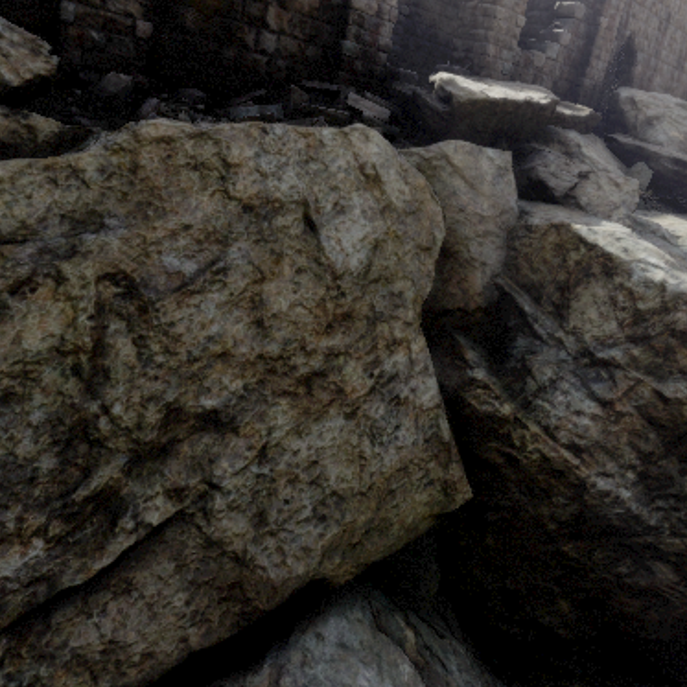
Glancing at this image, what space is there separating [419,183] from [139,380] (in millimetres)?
4736

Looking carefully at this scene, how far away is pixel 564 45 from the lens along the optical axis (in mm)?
16883

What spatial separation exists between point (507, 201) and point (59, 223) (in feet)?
23.3

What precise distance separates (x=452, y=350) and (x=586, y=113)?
9914 mm

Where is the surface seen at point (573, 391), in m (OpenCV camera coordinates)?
(3.70, 0.74, 9.10)

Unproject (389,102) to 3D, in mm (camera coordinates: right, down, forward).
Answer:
(1076, -5527, 12820)

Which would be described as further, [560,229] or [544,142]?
[544,142]

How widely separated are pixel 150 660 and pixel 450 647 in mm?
3994

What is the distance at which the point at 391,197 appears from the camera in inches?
337

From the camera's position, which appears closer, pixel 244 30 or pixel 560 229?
pixel 560 229

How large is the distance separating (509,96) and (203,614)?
33.4 feet

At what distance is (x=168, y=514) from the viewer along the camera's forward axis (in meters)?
7.23

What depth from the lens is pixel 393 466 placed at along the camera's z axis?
27.3ft

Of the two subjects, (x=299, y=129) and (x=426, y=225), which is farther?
(x=426, y=225)

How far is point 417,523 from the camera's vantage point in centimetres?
862

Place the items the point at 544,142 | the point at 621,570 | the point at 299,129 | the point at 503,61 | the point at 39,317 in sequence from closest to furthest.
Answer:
the point at 39,317
the point at 299,129
the point at 621,570
the point at 544,142
the point at 503,61

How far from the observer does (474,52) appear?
15.0 metres

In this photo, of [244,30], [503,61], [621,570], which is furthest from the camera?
[503,61]

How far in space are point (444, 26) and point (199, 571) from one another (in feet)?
64.5

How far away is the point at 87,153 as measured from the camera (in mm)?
7097

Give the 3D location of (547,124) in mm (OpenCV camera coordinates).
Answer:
(5244, -5613, 13849)

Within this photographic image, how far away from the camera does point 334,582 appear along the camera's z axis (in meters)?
8.17

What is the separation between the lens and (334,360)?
8.13m
